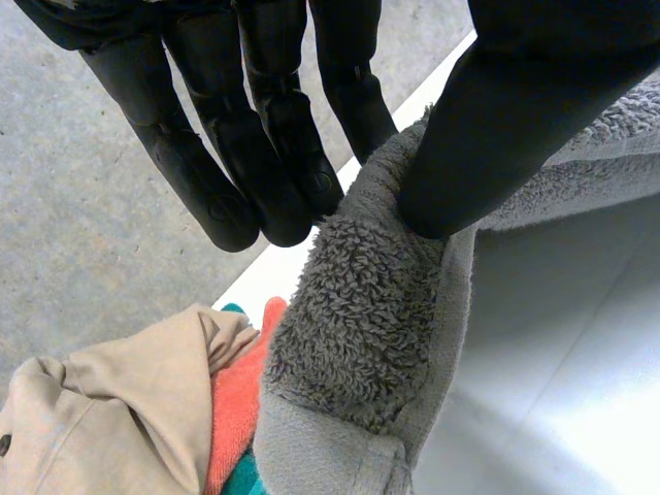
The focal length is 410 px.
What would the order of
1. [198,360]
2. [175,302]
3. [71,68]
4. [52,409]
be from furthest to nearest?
[175,302] → [71,68] → [198,360] → [52,409]

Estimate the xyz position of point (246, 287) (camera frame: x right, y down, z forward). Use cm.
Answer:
(-14.4, 6.2, 69.7)

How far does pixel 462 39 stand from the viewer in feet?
2.786

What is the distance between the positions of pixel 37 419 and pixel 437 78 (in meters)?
0.788

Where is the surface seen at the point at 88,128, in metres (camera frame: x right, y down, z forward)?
(-0.334, -0.169, 0.552)

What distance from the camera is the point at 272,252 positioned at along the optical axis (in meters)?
0.734

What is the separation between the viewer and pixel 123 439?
274 millimetres

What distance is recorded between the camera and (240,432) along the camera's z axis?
321mm

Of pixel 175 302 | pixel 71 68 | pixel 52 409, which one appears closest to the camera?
pixel 52 409

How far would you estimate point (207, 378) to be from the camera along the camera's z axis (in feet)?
1.150

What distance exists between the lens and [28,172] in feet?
1.745

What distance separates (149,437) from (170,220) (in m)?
0.411

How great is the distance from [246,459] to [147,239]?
0.422 m

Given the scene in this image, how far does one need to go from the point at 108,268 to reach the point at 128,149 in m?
0.181

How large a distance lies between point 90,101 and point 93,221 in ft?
0.543

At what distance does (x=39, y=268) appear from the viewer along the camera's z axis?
0.564 meters

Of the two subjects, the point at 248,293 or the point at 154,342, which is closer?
the point at 154,342

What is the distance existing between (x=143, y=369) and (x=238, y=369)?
81 millimetres

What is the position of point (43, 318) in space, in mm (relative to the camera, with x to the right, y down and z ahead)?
(-414, 97, 579)

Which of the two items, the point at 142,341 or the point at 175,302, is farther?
the point at 175,302

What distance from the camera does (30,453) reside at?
0.820 feet

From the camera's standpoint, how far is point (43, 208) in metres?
0.550
